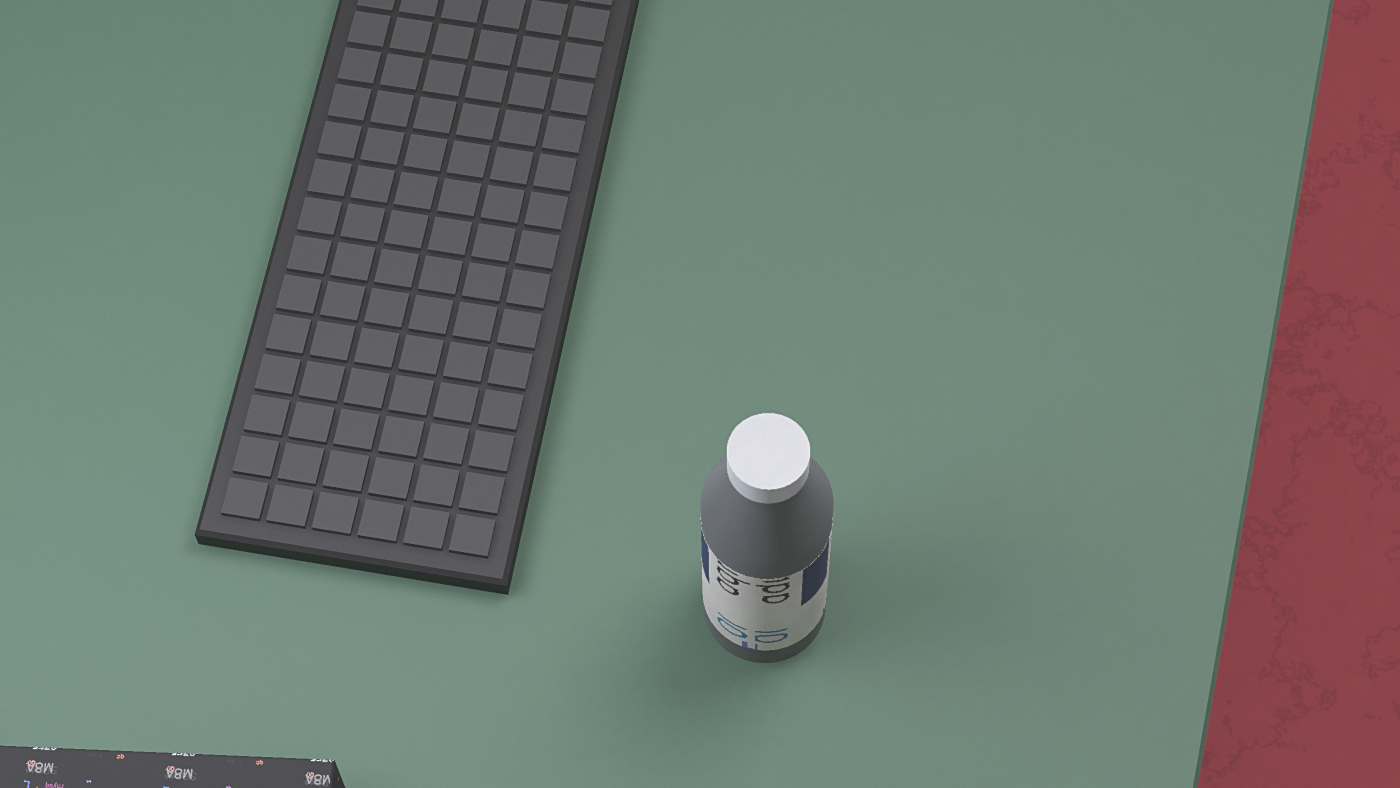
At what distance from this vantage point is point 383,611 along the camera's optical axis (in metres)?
1.208

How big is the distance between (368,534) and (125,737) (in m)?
0.126

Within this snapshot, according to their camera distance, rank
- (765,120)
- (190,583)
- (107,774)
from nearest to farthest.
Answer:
(107,774) → (190,583) → (765,120)

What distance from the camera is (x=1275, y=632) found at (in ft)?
7.159

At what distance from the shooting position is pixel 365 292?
1254mm

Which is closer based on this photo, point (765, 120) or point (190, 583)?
point (190, 583)

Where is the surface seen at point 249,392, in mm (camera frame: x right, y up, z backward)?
(-188, 1, -1235)

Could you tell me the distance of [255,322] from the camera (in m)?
1.249

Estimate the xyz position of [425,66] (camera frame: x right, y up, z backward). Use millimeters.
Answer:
(-120, 144, -1302)

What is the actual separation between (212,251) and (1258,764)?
1106 millimetres

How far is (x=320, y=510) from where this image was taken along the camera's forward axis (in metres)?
1.209

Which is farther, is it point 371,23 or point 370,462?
point 371,23

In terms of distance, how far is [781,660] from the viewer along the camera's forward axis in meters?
1.197

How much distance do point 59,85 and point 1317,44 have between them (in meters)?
0.559

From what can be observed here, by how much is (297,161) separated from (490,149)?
0.084m

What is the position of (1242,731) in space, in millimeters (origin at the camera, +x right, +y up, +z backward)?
(393, -244, -2150)

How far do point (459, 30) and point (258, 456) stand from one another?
218 mm

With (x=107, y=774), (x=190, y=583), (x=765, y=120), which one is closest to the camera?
(x=107, y=774)

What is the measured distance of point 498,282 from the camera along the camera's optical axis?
125.2 cm

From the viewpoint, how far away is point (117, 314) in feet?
4.156

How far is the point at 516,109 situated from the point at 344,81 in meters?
0.077

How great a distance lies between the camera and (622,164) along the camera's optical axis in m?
1.296
